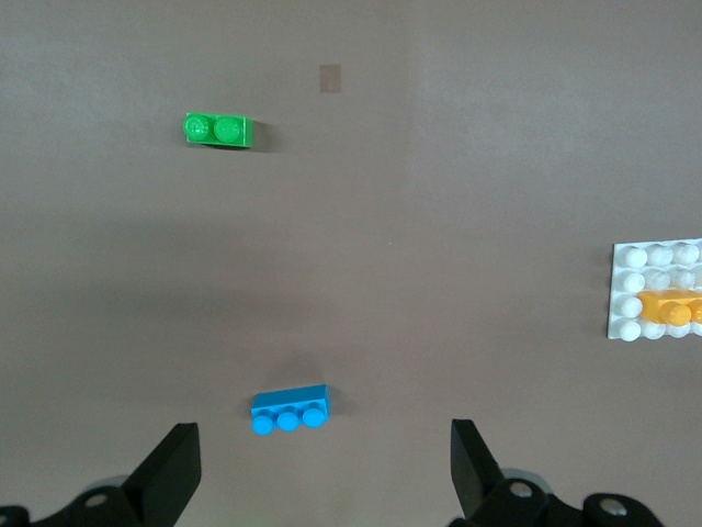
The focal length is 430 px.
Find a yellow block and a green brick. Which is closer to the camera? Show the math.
Yellow block: pixel (674, 306), depth ~ 50.1 cm
Green brick: pixel (205, 129), depth ~ 44.2 cm
Depths: 44.2 < 50.1
Closer: green brick
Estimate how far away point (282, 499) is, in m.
0.611
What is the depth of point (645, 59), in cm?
47.8
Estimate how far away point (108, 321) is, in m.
0.541
